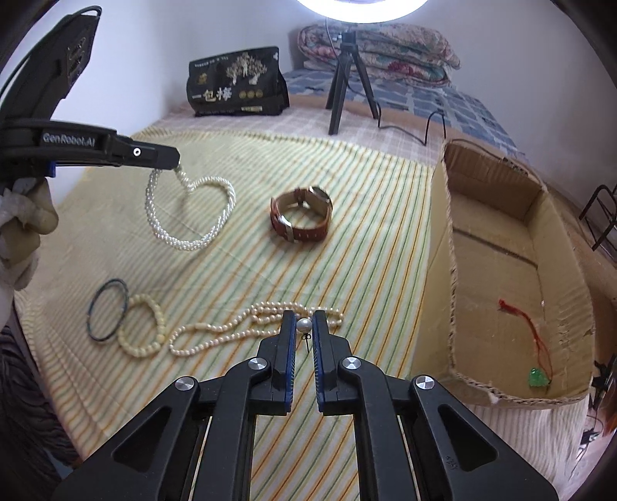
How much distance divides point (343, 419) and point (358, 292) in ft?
0.313

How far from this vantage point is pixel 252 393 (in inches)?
2.62

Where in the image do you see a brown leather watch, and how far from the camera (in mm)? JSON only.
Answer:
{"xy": [302, 220], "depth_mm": 229}

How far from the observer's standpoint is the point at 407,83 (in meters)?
0.784

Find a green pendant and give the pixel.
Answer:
(538, 378)

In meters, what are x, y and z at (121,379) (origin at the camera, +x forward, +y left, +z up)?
(0.133, 0.151, -0.102)

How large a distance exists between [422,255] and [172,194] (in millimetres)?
294

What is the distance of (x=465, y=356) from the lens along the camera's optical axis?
0.135 meters

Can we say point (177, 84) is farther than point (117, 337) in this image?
Yes

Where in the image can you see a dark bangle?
[108,310]

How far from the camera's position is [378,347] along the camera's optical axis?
0.153 metres

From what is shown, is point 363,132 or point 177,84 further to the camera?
point 177,84

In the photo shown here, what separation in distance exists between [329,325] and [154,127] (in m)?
0.562

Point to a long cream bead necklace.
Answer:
(236,336)

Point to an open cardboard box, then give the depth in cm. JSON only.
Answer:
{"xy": [501, 247], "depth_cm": 19.3}

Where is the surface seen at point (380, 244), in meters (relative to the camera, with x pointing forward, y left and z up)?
(0.205, -0.069, 0.011)

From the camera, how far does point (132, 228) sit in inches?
9.15

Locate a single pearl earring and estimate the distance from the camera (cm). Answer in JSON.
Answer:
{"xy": [303, 326], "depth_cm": 12.5}

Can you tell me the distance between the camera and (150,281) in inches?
7.47

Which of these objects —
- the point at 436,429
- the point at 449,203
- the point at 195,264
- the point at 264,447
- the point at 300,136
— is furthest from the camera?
the point at 300,136

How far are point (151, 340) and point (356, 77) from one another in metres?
1.102

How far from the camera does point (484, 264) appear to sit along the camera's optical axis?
18.3 cm

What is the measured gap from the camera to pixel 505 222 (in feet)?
0.704
